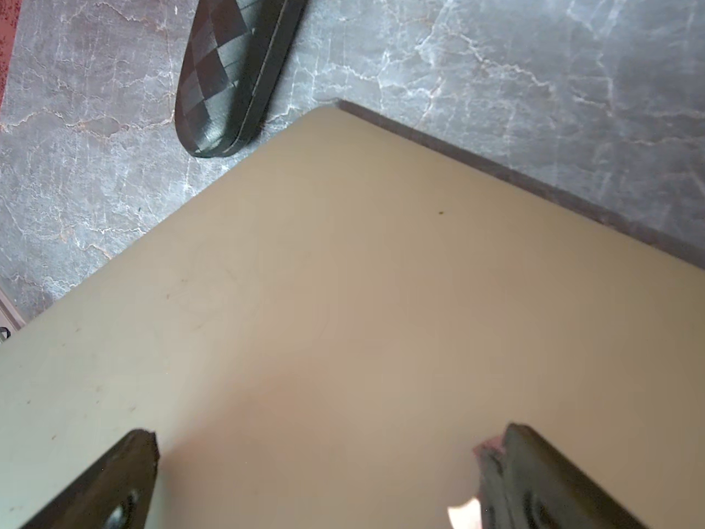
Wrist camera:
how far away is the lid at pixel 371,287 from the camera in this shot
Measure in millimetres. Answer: 140 mm.
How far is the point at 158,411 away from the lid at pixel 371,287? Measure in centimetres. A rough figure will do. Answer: 8 cm.
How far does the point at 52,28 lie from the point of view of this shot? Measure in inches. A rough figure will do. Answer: 13 in.
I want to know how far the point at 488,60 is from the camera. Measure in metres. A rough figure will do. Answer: 0.17 m.
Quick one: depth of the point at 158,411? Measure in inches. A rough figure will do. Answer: 4 in.
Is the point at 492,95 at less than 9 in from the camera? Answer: Yes.
